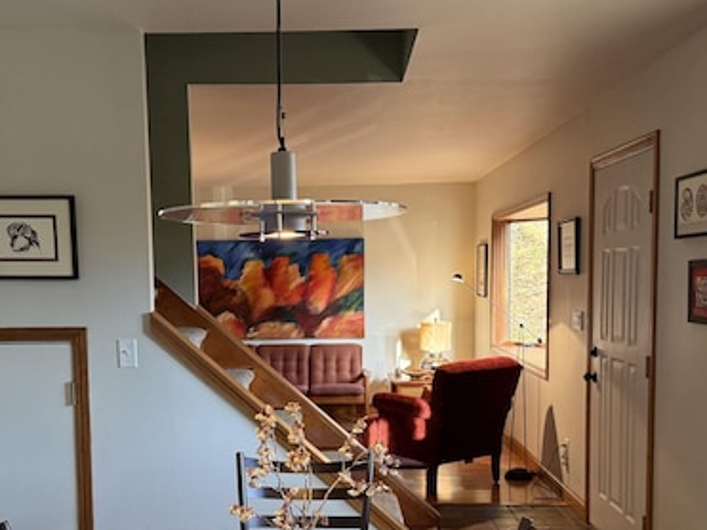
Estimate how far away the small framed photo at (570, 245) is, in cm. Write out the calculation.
Opposite edges: (568, 218), (568, 274)
True size ≈ 33.7 cm
Size in the image = 274 - 218 = 56 px
Focal length ≈ 750 px
Depth = focal length × true size / size in the image = 750 × 33.7 / 56 = 451.3 cm
